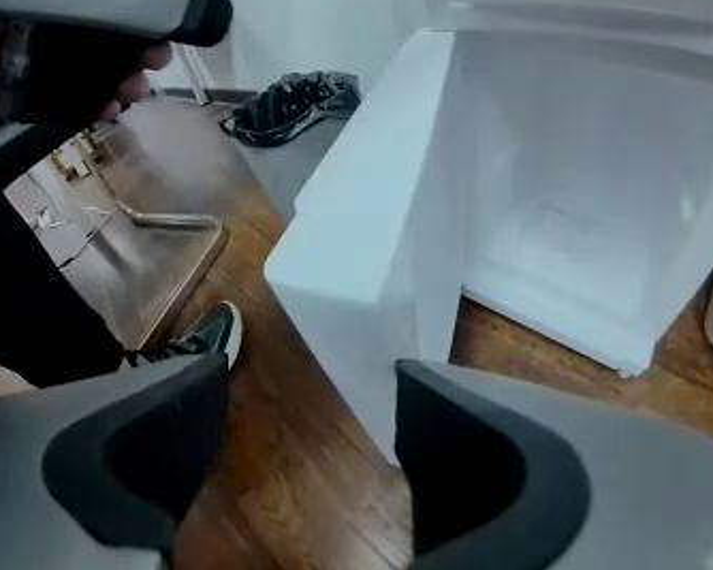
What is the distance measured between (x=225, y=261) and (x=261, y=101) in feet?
1.215

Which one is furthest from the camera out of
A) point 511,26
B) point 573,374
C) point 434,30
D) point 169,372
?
point 573,374

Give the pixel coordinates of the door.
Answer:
(363, 223)

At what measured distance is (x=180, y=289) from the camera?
0.643 meters

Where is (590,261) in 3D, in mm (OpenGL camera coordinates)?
(318, 18, -398)

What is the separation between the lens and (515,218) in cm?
44.9

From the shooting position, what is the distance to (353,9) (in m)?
0.413

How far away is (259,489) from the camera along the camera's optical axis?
0.414 m

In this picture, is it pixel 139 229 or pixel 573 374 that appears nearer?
pixel 573 374

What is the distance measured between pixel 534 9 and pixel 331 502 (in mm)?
533

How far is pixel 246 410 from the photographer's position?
482 mm

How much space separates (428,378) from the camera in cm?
8.5

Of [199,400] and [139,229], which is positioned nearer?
[199,400]

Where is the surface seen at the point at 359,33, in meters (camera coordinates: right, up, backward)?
(0.015, 0.427, -0.445)

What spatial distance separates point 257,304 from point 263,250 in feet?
0.477

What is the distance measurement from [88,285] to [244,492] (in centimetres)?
80.8

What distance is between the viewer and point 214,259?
719 millimetres

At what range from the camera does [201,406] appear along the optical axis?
8.1cm
